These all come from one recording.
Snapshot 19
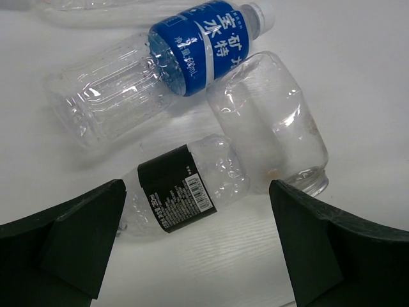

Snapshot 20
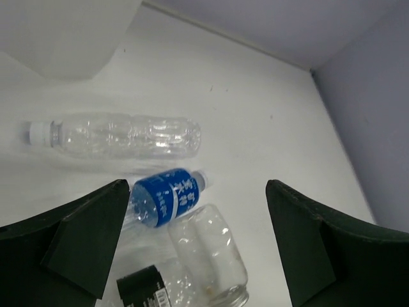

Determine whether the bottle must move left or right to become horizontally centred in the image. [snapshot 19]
right
